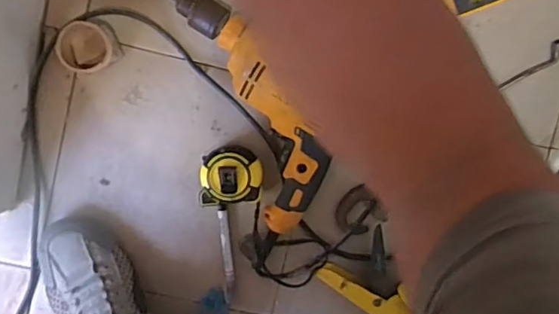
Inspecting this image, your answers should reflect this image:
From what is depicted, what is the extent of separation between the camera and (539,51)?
0.612 meters

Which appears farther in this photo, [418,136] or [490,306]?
[418,136]

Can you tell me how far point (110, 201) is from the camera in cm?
70.7

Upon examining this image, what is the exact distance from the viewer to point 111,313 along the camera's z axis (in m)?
0.651

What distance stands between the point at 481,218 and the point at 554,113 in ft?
1.682

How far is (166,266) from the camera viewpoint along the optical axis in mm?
704

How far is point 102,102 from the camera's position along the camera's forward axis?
68.0 cm

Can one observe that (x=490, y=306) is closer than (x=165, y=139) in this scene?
Yes

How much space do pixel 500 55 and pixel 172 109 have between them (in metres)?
0.410

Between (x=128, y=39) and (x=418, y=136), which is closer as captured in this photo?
(x=418, y=136)

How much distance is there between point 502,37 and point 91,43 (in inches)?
19.58

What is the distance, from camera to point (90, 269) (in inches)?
26.46

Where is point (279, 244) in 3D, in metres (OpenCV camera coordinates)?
(0.002, 0.111, 0.698)

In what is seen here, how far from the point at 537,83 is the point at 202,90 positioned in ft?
1.389

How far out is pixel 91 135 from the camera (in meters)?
0.691

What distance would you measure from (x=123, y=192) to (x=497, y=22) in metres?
0.508

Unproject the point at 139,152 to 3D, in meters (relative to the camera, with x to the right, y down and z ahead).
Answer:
(-0.167, -0.007, 0.686)

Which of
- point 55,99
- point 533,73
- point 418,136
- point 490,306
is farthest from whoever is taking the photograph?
point 55,99

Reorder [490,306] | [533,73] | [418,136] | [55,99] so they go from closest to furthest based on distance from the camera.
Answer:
[490,306], [418,136], [533,73], [55,99]

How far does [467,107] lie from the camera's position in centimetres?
22.7

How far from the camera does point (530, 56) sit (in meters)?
0.615

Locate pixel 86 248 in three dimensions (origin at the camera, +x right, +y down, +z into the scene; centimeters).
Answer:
(-22.1, 10.5, 67.7)

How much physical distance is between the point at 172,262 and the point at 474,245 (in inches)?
21.55
